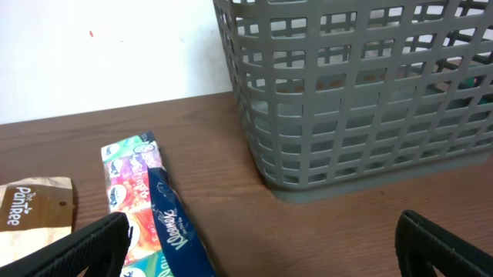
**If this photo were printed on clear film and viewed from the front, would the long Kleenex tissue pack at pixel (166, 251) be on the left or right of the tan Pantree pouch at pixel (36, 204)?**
right

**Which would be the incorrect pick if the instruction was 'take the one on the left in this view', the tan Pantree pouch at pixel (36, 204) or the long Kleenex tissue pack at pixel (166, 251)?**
the long Kleenex tissue pack

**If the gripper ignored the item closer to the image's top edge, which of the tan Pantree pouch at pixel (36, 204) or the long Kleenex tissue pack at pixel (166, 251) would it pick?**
the long Kleenex tissue pack

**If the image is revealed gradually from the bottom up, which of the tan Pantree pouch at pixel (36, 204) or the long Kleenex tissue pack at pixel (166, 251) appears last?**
the tan Pantree pouch

